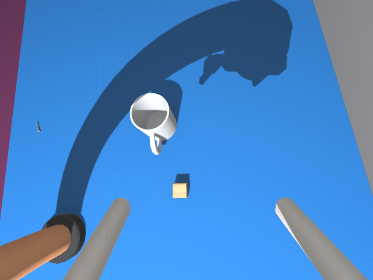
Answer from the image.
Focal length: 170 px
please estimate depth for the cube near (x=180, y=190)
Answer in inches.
13.2 in.
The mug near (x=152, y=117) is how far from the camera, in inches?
Approximately 15.6 in.
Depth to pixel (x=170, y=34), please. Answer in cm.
44.2 cm.
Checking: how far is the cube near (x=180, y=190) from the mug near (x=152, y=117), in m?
Just about 0.174 m.
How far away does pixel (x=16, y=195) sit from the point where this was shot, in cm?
Estimated at 39.7 cm.
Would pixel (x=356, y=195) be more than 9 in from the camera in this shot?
Yep.
